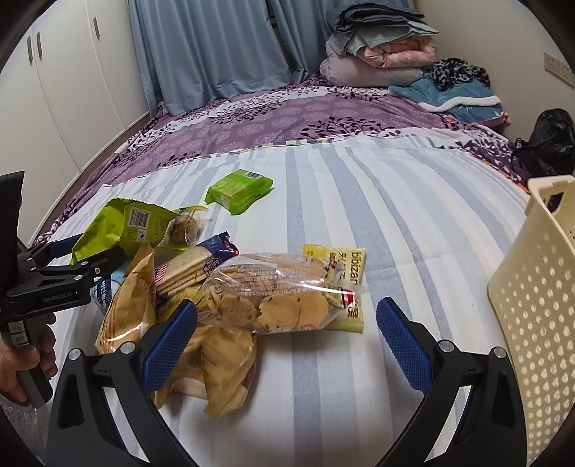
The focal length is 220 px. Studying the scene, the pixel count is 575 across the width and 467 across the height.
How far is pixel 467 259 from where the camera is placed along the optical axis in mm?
159

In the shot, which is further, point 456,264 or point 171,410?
point 456,264

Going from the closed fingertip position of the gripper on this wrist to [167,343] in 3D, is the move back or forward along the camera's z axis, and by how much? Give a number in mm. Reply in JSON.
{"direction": "back", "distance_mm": 55}

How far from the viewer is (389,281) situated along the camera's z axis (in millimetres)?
166

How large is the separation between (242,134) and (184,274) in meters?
0.623

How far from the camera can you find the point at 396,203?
23.2 centimetres

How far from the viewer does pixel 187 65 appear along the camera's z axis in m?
0.954

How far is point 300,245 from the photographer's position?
0.211 m

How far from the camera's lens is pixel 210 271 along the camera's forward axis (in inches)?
7.29

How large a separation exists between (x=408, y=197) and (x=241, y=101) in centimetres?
112.1

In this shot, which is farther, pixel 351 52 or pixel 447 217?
pixel 351 52

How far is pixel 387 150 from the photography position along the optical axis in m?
0.359

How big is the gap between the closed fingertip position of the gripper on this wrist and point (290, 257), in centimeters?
2.7

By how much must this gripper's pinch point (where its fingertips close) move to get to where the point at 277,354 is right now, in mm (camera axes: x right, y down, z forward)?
(-8, 48, 14)

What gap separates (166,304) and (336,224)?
0.184 meters

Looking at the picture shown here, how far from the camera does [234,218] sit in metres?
0.261

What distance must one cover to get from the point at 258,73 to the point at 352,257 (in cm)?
137.3

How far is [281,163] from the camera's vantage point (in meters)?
0.365

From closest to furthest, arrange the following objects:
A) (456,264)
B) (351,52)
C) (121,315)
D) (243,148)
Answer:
(121,315), (456,264), (243,148), (351,52)

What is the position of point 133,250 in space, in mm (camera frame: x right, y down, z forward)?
(-150, 13, 180)

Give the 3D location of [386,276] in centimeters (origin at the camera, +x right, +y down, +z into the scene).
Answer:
(8.3, 3.3, 17.0)

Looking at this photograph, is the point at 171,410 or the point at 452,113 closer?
the point at 171,410

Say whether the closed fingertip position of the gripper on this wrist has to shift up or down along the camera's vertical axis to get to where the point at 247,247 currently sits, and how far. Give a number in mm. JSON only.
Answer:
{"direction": "up", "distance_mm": 26}

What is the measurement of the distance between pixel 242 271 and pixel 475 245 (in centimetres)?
22.4

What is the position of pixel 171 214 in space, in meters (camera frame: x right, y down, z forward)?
(-0.126, -0.024, 0.218)

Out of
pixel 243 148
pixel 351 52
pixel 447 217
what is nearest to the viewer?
pixel 447 217
